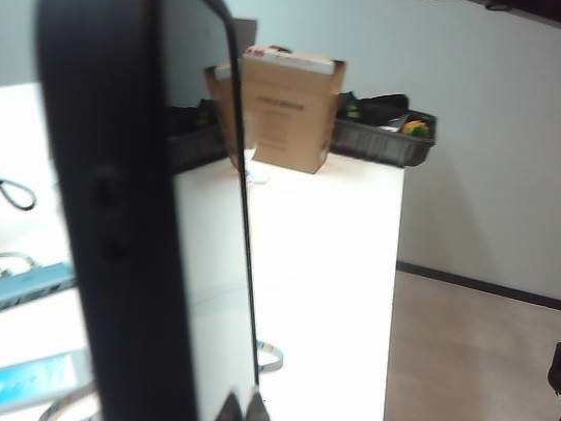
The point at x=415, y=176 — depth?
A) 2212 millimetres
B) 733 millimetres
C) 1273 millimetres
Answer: A)
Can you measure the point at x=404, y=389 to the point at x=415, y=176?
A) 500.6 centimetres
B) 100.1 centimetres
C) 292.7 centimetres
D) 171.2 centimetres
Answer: B)
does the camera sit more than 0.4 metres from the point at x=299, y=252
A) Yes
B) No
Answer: A)
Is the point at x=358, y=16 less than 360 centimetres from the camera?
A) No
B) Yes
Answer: B)
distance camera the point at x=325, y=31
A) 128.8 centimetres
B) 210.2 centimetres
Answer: B)
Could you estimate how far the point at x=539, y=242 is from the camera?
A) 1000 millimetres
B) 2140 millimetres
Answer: B)
